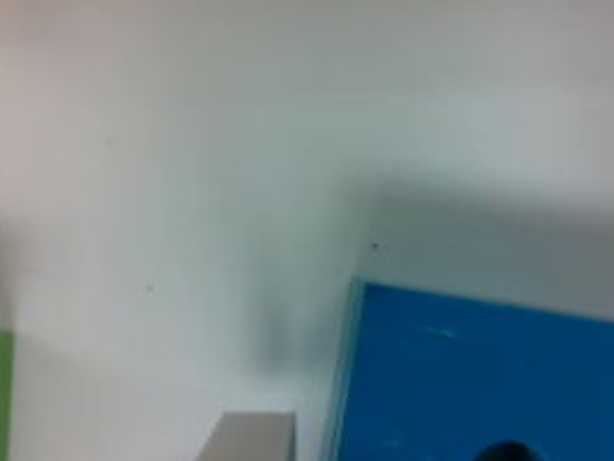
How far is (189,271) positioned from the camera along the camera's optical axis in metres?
0.173

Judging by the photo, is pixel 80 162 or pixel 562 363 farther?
pixel 80 162

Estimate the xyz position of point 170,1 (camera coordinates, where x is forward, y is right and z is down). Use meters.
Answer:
(0.172, -0.031, -0.052)

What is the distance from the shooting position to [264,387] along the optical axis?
0.570 ft

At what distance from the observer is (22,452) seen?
17.1cm

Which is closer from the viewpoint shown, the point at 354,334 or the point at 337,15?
the point at 354,334

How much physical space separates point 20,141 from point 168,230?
3.8cm

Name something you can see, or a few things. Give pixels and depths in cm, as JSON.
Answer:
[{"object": "blue block", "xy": [511, 413], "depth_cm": 14.6}]

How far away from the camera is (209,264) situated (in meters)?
0.173

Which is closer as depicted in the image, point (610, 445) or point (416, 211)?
point (610, 445)

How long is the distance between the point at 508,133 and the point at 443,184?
20mm

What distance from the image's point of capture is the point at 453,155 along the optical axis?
17.5 cm

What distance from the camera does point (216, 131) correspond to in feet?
0.567

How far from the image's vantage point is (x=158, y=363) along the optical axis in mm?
173

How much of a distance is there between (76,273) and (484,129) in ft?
0.331

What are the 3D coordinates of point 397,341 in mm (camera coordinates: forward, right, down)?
(145, 18, 22)

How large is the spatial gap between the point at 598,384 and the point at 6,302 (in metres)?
0.129

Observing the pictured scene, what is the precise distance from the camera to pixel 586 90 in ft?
0.579
